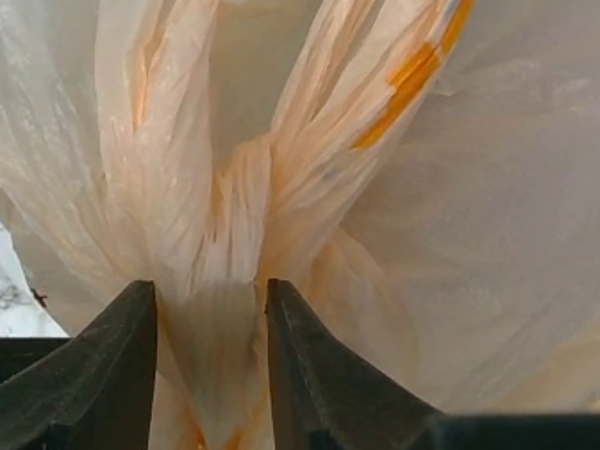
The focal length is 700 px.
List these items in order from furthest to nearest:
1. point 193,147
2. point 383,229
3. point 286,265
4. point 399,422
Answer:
point 383,229
point 286,265
point 193,147
point 399,422

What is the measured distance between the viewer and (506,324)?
195mm

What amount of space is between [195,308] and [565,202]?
0.10m

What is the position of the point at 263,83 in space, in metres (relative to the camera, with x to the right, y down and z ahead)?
(-0.008, -0.032, 0.158)

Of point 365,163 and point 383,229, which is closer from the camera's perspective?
point 365,163

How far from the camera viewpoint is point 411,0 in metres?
0.15

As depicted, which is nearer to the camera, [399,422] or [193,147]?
[399,422]

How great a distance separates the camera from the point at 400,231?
19.2 cm

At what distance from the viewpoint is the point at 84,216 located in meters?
0.15

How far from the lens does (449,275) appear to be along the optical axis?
19.4 cm

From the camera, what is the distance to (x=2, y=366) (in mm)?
158

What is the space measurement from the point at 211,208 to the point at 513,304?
0.10 m

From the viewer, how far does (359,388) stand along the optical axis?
91 mm

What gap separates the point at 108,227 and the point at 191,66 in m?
0.04

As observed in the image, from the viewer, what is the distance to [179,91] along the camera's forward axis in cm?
13.3

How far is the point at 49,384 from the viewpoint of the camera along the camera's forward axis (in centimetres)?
8.9

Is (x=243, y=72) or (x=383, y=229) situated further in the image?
(x=383, y=229)

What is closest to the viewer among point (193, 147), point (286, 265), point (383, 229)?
point (193, 147)

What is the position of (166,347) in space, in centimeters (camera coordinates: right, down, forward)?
(-2.8, 2.5, 14.5)

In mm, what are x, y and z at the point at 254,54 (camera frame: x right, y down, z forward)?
(-10, -39, 158)

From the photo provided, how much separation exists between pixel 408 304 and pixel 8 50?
0.397 feet

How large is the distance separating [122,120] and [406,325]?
9.8 cm

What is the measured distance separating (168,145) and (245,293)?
33 mm
